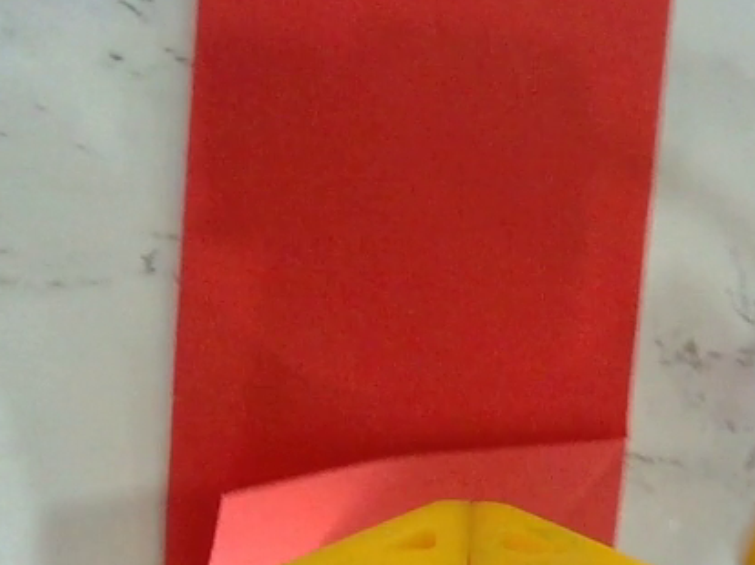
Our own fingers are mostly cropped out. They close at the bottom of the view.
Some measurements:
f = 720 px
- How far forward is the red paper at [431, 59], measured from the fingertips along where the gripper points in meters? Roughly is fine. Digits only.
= 0.06
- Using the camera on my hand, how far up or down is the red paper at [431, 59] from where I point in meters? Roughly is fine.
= up 0.05
